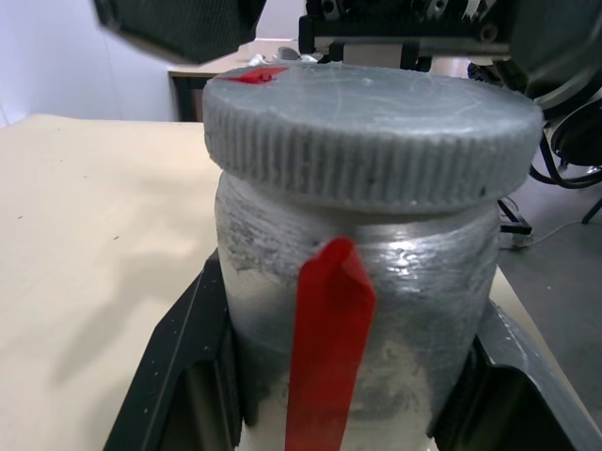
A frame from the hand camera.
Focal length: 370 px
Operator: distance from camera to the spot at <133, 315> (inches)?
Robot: 8.9 in
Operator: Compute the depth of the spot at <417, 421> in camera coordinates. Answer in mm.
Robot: 63 mm
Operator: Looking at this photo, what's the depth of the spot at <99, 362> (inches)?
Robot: 7.7 in
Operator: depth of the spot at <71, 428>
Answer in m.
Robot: 0.160 m
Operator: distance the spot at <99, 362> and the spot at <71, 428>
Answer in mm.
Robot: 40 mm
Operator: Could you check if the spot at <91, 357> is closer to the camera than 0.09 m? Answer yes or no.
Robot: no
